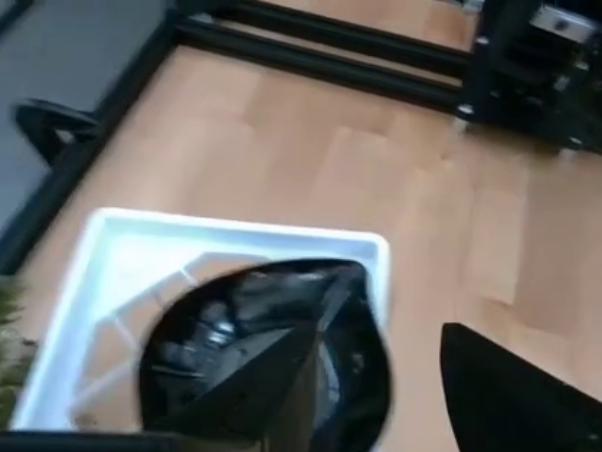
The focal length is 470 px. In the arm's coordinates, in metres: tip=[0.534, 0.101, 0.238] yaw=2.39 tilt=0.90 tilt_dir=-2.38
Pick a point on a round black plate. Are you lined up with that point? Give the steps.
Round black plate: at (353, 396)
Where the gripper would land if it went straight down: (345, 411)
Offset right in the picture ~ 0.003 m
Offset up in the picture ~ 0.006 m
Picture right, in the arm's axes = (cos(yaw), sin(yaw)) = (cos(2.39), sin(2.39)) = (-0.731, 0.683)
Picture up, in the arm's axes = (-sin(yaw), cos(yaw)) = (-0.683, -0.731)
Move = offset right * picture right + offset up * picture up = 0.003 * (-0.731, 0.683) + 0.006 * (-0.683, -0.731) = (-0.006, -0.002) m
New position = tip + move = (0.534, 0.101) + (-0.006, -0.002) = (0.528, 0.099) m
Distance to move = sqrt((-0.006)**2 + (-0.002)**2) = 0.006 m
Lined up (within 0.02 m)? 0.006 < 0.02, so yes
